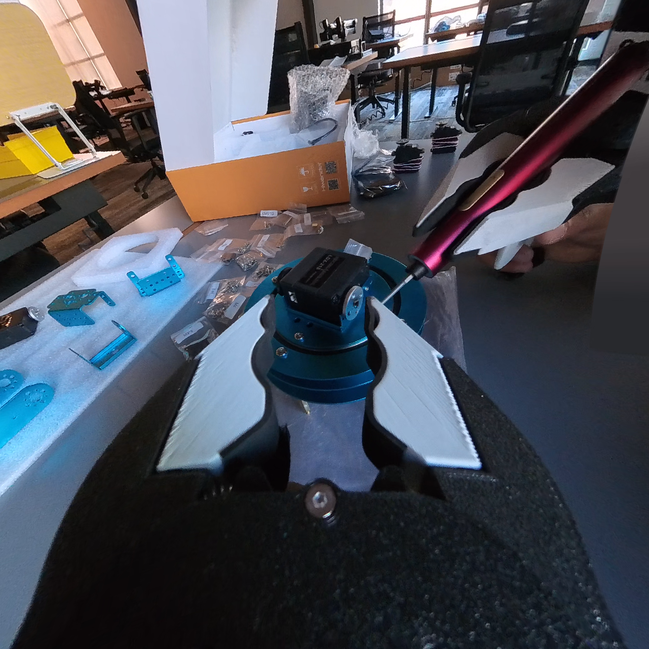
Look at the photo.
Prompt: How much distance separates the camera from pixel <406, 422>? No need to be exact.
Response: 0.07 m

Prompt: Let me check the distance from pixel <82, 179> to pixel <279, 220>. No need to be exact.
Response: 0.97 m

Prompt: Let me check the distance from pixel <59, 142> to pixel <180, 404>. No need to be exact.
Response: 1.54 m

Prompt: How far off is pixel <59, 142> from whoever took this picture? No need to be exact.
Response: 1.04 m

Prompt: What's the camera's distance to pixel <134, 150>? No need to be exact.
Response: 2.87 m

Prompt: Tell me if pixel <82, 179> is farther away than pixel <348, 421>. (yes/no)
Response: yes

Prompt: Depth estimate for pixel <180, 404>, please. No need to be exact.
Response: 0.08 m

